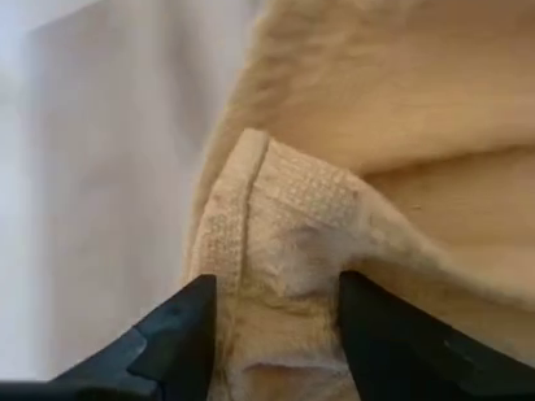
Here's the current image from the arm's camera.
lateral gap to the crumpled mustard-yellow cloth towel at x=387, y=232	right by 2.3 cm
